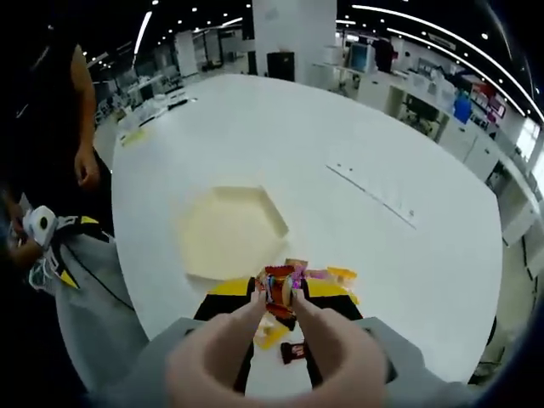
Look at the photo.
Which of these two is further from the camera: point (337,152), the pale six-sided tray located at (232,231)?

Point (337,152)

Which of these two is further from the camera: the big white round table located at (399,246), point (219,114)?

Point (219,114)

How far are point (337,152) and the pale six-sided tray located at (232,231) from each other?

0.366 m

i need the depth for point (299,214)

0.362 m

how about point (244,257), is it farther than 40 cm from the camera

No

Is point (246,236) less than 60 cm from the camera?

Yes

